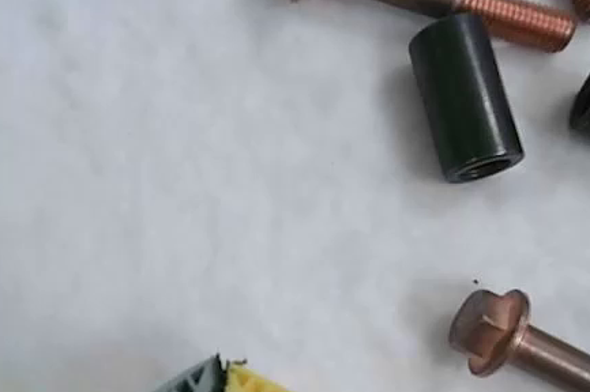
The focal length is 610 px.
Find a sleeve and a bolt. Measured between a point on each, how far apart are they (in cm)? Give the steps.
Sleeve: pixel (465, 97), depth ≈ 13.0 cm
Bolt: pixel (571, 373), depth ≈ 12.4 cm
Gap in the image plane ≈ 6.1 cm
Depth gap = 13.0 − 12.4 = 0.6 cm
Straight-line distance = √(gap in the image plane² + depth gap²) = √(6.1² + 0.6²) = 6.1 cm
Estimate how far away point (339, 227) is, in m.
0.141
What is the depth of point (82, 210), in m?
0.145
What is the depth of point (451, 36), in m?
0.132
